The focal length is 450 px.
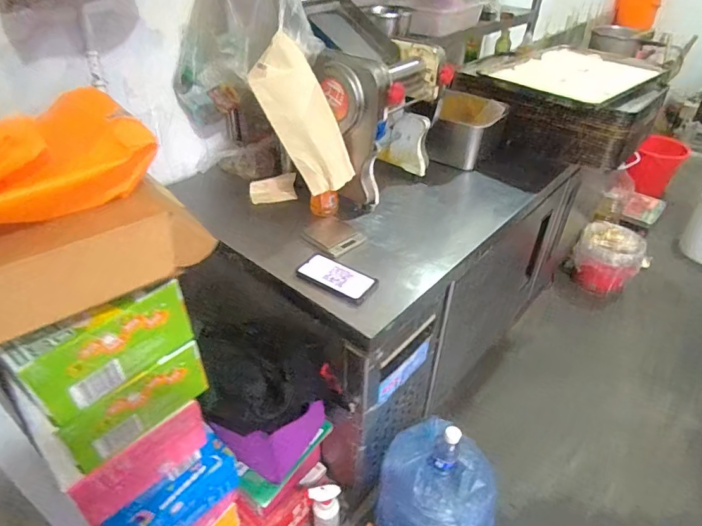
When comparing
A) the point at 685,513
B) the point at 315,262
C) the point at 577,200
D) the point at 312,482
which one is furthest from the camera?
the point at 577,200

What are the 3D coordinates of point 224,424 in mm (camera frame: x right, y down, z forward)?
(-236, 302, 842)

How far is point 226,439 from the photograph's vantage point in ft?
2.799

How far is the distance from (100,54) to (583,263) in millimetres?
2034

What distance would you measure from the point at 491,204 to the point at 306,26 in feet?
2.257

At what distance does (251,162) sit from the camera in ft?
4.338

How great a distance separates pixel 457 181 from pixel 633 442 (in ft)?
3.644

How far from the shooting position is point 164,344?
24.75 inches

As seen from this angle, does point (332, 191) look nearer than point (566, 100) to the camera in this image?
Yes

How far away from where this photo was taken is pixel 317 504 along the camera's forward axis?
1148mm

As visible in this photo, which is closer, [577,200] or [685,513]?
[685,513]

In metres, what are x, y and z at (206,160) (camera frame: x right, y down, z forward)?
(-0.459, -0.326, 1.429)

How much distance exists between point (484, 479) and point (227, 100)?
1129 millimetres

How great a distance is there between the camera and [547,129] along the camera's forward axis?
1.393 m

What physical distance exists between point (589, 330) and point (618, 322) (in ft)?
0.500

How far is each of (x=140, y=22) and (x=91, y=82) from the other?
195mm

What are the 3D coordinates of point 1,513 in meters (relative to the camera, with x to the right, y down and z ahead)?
(-0.799, 0.572, 1.030)

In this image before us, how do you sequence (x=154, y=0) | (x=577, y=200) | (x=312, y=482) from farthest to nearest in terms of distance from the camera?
1. (x=577, y=200)
2. (x=312, y=482)
3. (x=154, y=0)

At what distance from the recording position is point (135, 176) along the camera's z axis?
22.46 inches

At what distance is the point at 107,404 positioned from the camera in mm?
592

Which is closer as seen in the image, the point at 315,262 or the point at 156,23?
the point at 315,262

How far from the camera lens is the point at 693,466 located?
1.468 metres

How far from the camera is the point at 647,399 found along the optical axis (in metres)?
1.719
